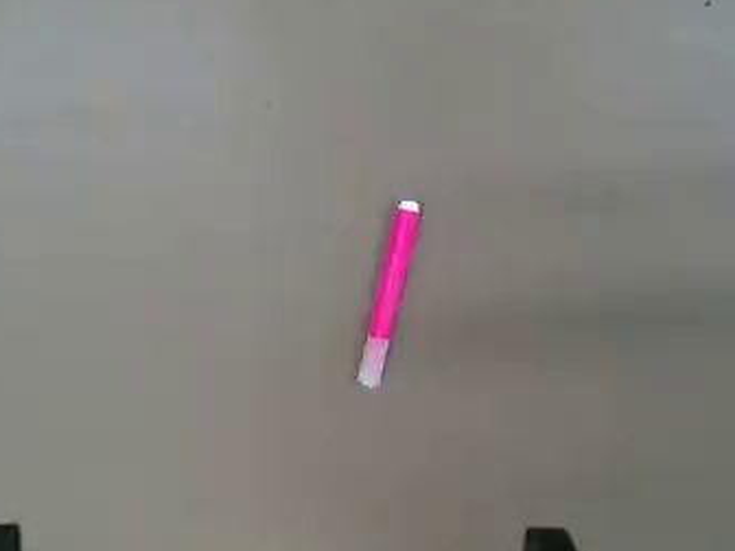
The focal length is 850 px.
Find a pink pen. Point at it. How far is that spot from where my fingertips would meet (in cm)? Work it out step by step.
Where the fingertips would meet: at (278, 541), depth ≈ 15.6 cm
Pink pen: at (410, 210), depth ≈ 57.2 cm
Forward = object depth − fingertip depth = 57.2 − 15.6 = 41.6 cm
Right of the fingertips ≈ 6.7 cm
Down from the fingertips ≈ -8.7 cm
Total distance = √(forward² + right² + down²) = √(41.6² + 6.7² + (-8.7)²) = 43.0 cm
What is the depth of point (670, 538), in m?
0.620
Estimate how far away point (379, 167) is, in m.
0.578
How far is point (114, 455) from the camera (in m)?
0.613
